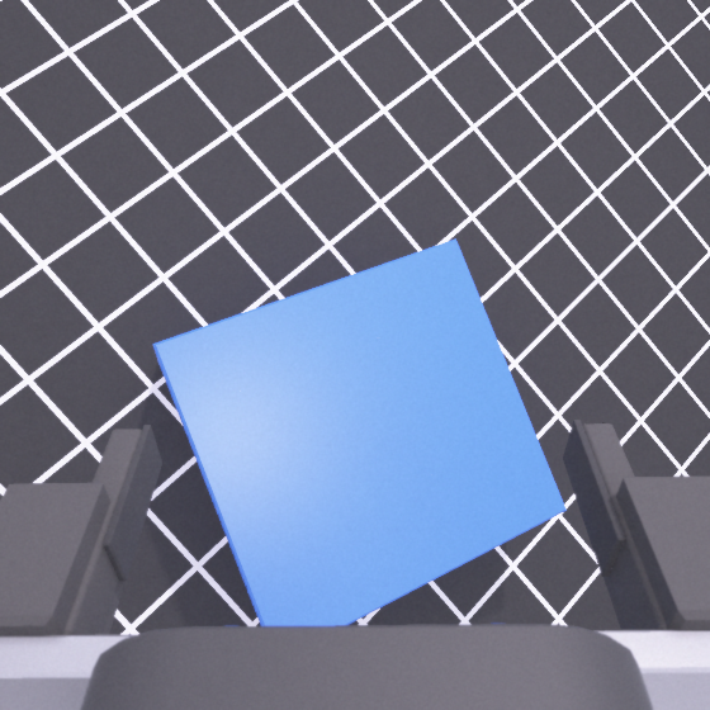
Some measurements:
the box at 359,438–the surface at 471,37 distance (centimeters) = 20.9
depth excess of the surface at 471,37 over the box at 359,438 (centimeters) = 8.7
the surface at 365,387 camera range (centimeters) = 22.5
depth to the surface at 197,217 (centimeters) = 26.3
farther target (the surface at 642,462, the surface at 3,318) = surface at 642,462
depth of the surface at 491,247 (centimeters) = 29.6
